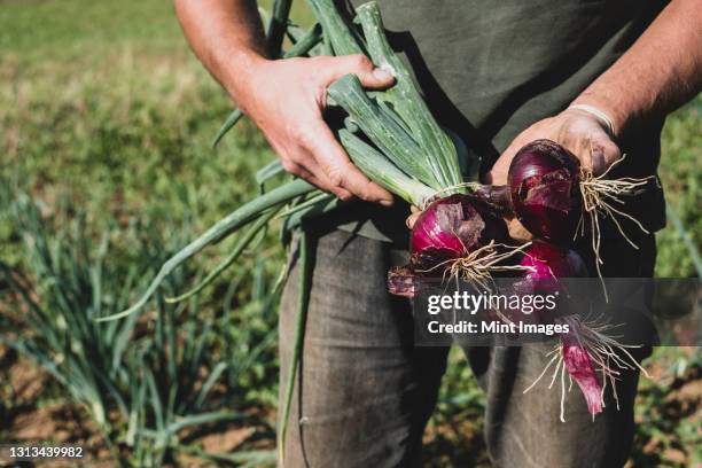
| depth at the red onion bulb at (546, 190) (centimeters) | 82.8 |
